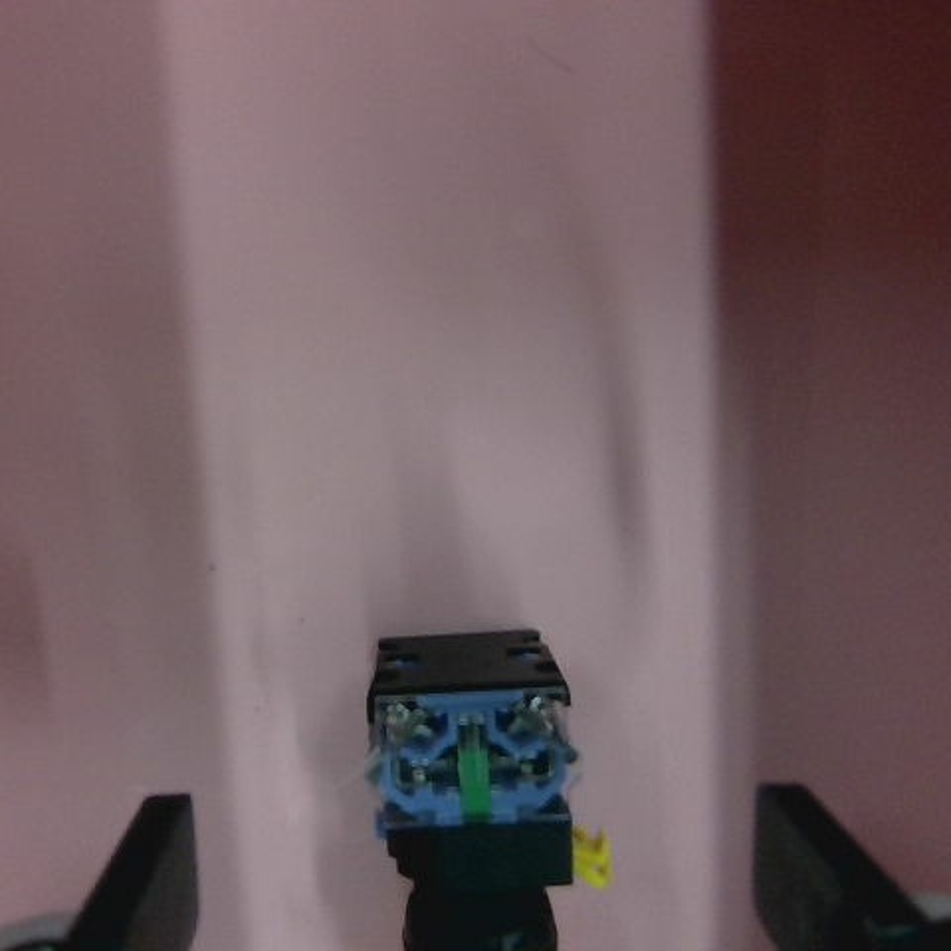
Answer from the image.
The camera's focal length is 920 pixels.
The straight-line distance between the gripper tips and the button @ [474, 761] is 0.011 m.
